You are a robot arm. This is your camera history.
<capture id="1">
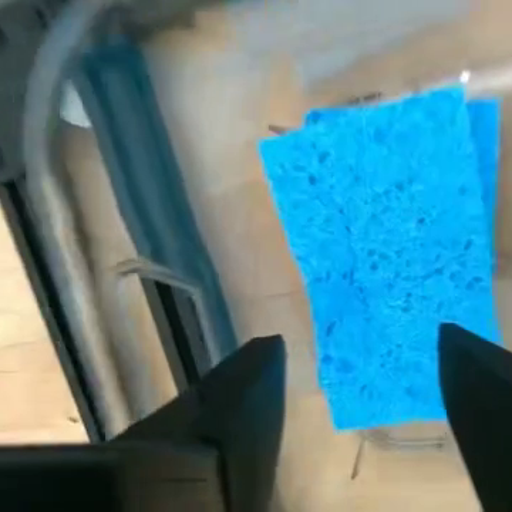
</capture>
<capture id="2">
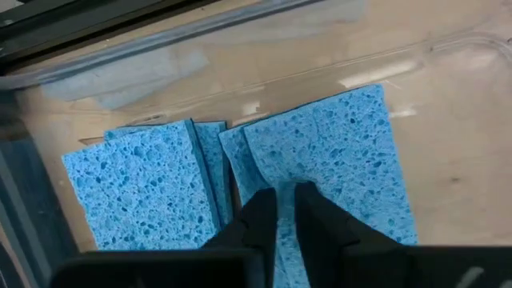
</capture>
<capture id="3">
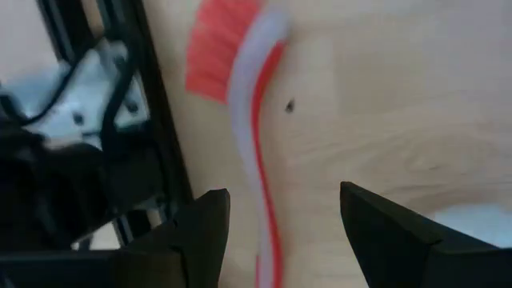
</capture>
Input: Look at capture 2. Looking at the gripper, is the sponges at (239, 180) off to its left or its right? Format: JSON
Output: {"answer": "left"}
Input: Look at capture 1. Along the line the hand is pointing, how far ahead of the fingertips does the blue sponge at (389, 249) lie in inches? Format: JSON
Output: {"answer_in": 1.5}
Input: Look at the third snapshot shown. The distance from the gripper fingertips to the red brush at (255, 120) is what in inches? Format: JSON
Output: {"answer_in": 2.7}
